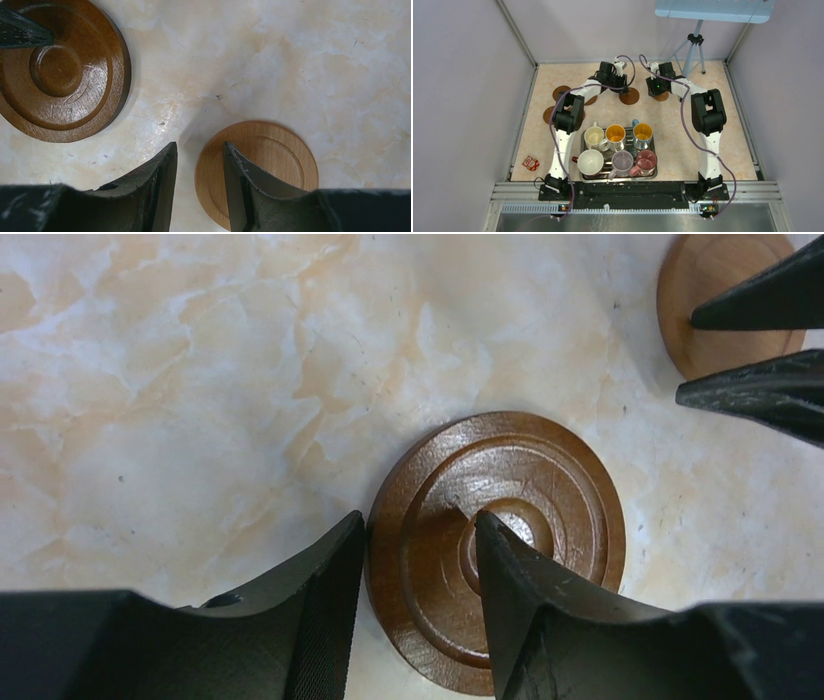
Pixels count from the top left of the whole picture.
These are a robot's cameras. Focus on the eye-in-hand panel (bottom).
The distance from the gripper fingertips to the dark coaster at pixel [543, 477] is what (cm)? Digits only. 5.4
